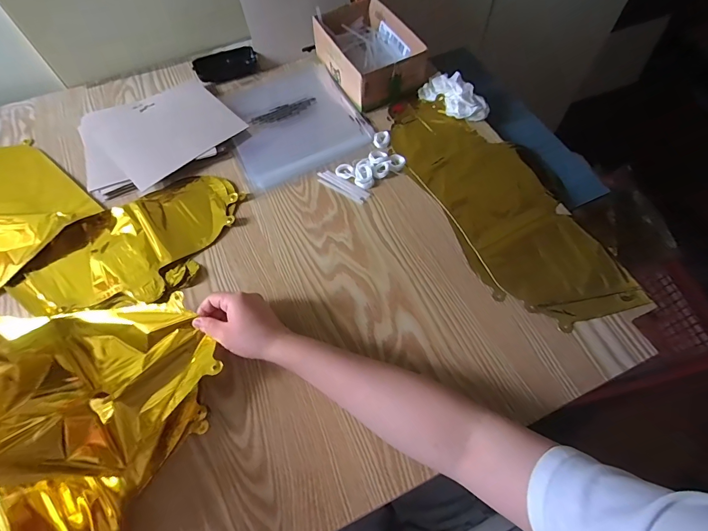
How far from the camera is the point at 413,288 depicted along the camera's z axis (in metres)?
0.483

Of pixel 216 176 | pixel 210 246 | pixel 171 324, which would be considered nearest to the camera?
pixel 171 324

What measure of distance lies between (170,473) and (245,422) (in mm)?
88

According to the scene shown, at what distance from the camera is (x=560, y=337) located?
1.487 feet

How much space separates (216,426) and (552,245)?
1.523ft

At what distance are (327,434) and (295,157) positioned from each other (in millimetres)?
406

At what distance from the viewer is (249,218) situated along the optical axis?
21.27 inches

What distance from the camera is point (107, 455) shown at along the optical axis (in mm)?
382

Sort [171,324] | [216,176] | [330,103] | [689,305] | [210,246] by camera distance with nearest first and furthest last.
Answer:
[171,324]
[210,246]
[216,176]
[330,103]
[689,305]

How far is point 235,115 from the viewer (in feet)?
2.047

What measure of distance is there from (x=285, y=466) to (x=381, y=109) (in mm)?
543

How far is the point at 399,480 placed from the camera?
1.254ft

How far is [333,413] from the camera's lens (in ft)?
1.360

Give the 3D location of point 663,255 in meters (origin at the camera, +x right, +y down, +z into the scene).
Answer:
(0.705, -0.023, 0.857)

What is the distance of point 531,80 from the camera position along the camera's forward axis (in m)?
1.186

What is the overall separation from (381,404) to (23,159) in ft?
2.165

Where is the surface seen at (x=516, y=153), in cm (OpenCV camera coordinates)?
(25.9, -17.9, 59.9)

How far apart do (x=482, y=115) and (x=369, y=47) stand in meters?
0.241

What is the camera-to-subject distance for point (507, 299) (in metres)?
0.475

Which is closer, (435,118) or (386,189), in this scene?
(386,189)

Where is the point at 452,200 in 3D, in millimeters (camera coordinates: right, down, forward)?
(143, -94, 544)

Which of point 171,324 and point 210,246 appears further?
point 210,246

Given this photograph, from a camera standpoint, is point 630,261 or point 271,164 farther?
point 630,261
